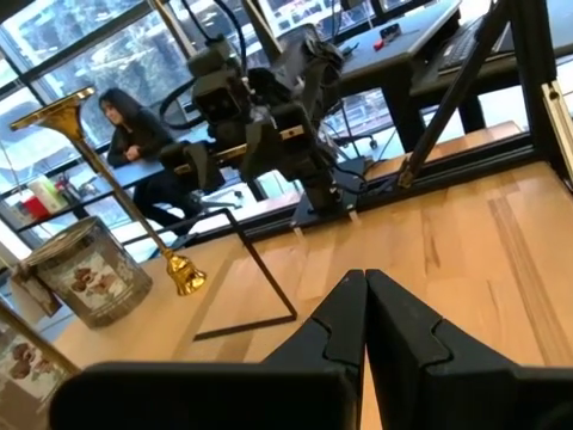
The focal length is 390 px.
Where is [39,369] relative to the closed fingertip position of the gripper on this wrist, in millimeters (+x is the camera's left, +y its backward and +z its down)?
(208, -204, 98)

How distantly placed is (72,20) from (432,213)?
145.18 inches

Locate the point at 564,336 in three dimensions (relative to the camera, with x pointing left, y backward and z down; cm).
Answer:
(-24.6, -31.6, 10.8)

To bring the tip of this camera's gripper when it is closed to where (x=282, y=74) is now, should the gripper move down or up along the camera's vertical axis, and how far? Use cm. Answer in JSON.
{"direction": "up", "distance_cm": 22.5}

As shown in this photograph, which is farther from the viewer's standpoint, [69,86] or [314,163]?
[69,86]

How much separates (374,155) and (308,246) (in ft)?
0.993

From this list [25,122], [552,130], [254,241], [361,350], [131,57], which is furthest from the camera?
[131,57]

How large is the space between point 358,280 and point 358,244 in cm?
50.2

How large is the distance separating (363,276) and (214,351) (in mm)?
483

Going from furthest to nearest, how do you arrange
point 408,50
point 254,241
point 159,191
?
point 159,191 → point 408,50 → point 254,241

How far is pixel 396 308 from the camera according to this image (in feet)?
0.254

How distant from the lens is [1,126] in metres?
3.827

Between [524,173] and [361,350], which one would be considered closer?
[361,350]

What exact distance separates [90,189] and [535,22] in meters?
2.559

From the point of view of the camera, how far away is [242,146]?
47.3 cm

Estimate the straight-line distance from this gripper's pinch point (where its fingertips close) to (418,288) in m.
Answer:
0.374

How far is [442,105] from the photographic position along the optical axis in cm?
53.8

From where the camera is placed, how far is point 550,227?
42.6cm

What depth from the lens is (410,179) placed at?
604 millimetres

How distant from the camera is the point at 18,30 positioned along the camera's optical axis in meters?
3.399

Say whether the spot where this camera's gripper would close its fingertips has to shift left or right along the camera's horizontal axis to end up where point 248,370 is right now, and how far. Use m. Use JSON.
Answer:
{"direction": "left", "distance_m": 0.025}

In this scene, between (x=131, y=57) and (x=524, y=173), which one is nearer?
(x=524, y=173)

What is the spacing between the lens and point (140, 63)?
3.387 meters

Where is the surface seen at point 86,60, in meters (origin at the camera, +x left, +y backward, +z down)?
(1.671, -3.432, -1.303)

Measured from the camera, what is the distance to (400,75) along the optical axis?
903 millimetres

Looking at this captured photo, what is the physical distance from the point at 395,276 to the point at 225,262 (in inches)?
8.64

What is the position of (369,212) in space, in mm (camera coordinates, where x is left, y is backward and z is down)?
(-143, -652, -5)
